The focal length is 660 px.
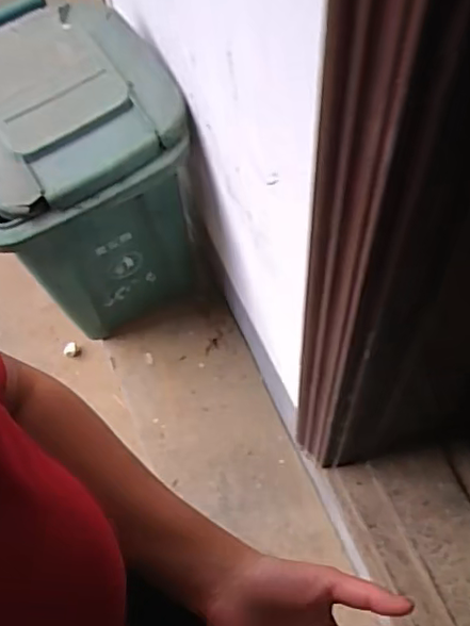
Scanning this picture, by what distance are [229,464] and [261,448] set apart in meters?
0.078

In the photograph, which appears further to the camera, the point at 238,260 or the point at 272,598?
the point at 238,260

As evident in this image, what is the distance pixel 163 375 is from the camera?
5.083ft

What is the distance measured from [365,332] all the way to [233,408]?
2.596 ft

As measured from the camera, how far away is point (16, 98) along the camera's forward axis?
1.197 metres

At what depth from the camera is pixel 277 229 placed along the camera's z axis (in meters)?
1.199

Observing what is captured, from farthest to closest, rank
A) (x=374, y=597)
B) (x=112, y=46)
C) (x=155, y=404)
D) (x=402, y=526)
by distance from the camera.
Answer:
(x=155, y=404) → (x=112, y=46) → (x=402, y=526) → (x=374, y=597)

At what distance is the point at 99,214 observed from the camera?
3.727 feet

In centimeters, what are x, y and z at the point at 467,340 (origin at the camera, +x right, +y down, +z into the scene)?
(29.3, 3.6, 83.4)

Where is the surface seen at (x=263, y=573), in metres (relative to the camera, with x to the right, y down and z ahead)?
(0.020, 0.179, 0.437)

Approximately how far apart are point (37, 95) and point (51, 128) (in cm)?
8.8

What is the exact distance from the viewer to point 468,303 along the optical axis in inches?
31.83

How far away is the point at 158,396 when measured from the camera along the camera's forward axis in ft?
5.022

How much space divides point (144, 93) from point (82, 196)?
21.3 cm

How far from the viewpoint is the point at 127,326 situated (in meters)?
1.585

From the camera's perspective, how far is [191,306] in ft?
5.110

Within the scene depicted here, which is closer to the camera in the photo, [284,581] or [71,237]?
[284,581]

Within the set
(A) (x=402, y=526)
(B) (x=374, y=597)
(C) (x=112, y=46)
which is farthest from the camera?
(C) (x=112, y=46)

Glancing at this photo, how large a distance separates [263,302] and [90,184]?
39.1 centimetres

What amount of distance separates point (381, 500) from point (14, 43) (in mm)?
1055

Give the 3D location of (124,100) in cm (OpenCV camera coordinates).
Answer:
(-18.4, -34.8, 115.6)

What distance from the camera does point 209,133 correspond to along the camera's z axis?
1118 millimetres

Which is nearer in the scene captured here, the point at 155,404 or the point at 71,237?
the point at 71,237
